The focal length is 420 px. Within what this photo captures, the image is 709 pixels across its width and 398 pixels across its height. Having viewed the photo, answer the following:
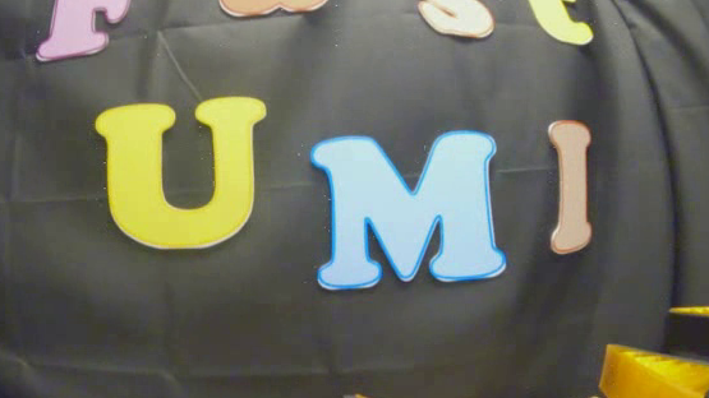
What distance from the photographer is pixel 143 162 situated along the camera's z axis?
2.058 ft

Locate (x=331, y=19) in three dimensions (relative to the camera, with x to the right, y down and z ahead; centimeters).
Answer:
(-2.3, -39.5, 73.2)

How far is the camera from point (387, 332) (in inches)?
27.34

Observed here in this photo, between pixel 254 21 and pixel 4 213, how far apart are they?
0.64 metres

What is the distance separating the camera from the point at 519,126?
2.585 ft

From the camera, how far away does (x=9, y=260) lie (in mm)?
543

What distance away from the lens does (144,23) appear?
2.194 ft

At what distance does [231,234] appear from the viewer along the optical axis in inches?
25.57

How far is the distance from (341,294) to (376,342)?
0.399 feet

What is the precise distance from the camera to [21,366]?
0.52 meters

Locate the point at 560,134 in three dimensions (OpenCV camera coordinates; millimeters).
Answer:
(444, -152, 778)

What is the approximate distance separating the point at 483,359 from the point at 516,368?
8.1 centimetres

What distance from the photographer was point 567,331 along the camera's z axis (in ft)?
2.34

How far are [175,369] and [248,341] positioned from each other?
0.14m

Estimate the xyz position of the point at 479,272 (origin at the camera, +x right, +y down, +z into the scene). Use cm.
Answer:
(24.0, 14.7, 73.1)

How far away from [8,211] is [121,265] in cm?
27.0

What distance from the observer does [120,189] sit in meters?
0.61

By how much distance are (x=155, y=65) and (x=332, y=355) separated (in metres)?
0.69
